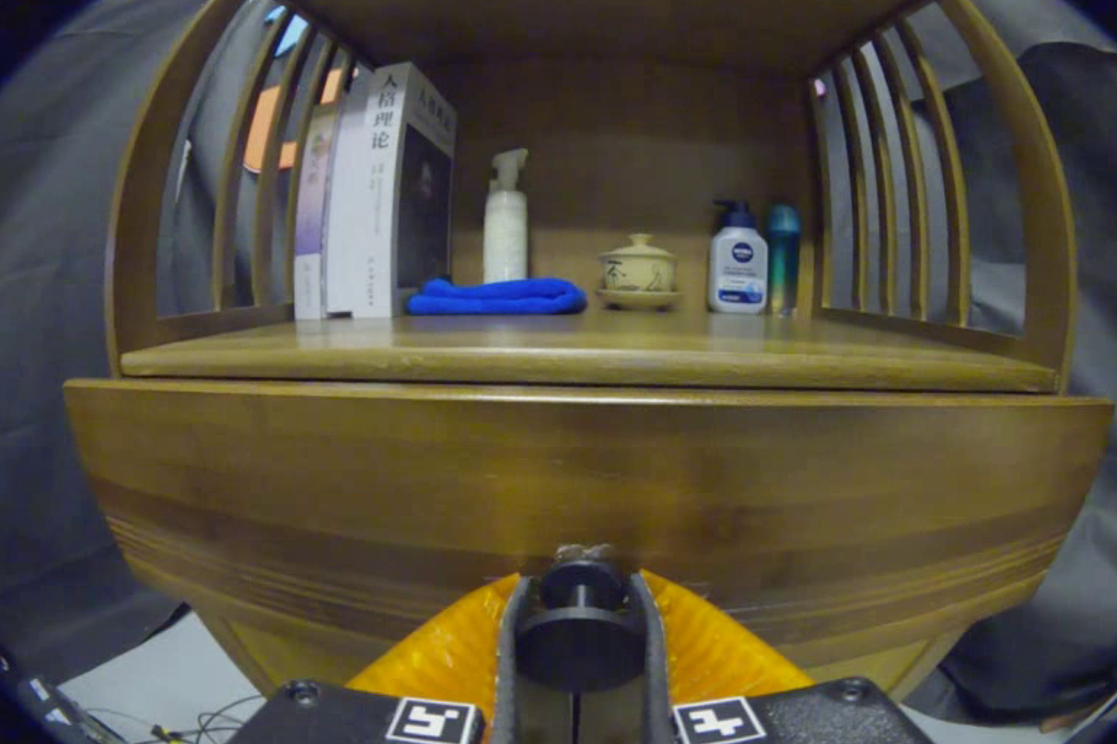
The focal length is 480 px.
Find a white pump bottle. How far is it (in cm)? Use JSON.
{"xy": [737, 258], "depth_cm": 46.4}
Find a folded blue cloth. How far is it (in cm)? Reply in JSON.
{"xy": [499, 296], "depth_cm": 36.9}
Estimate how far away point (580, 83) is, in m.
0.44
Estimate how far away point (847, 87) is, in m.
0.33
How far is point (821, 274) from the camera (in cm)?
48.5
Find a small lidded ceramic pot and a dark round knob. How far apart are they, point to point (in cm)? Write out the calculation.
Small lidded ceramic pot: at (639, 269), depth ≈ 42.6 cm
Dark round knob: at (579, 621), depth ≈ 10.7 cm
Gap in the image plane ≈ 21.6 cm
Depth gap = 42.6 - 10.7 = 31.9 cm
Distance = sqrt(gap in the image plane^2 + depth gap^2) = sqrt(21.6^2 + 31.9^2) = 38.5 cm
